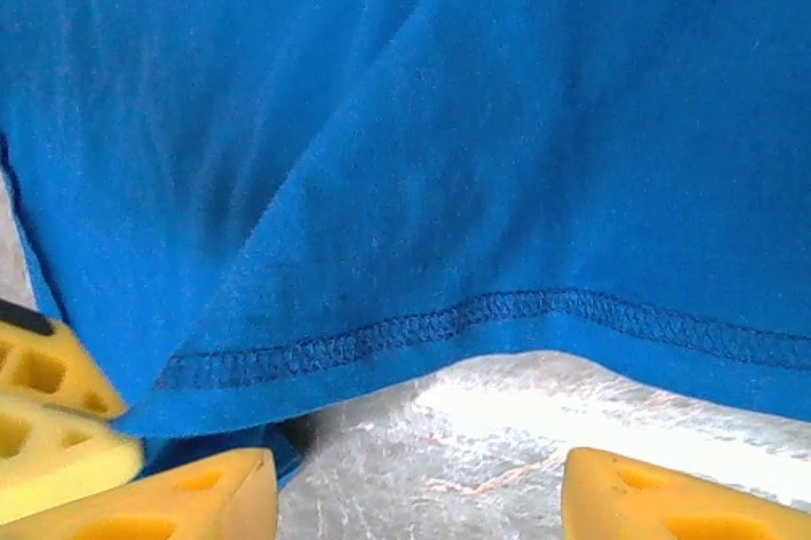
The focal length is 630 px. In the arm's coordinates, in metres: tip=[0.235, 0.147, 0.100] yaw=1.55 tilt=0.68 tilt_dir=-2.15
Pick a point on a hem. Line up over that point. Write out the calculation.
Hem: pixel (571, 311)
Going straight down, the gripper lands at: (598, 349)
Gap right in the picture ≈ -0.007 m
Gap up in the picture ≈ 0.009 m
Picture right, in the arm's axes = (cos(yaw), sin(yaw)) = (cos(1.55), sin(1.55)) = (0.021, 1.000)
Picture up, in the arm's axes = (-sin(yaw), cos(yaw)) = (-1.000, 0.021)
Move = gap right × picture right + gap up × picture up = -0.007 × (0.021, 1.000) + 0.009 × (-1.000, 0.021) = (-0.009, -0.007) m
Target = tip + move = (0.235, 0.147) + (-0.009, -0.007) = (0.226, 0.140) m
Distance to move = √((-0.009)² + (-0.007)²) = 0.011 m
Lined up to begin with (within 0.02 m)? 0.011 < 0.02, so yes
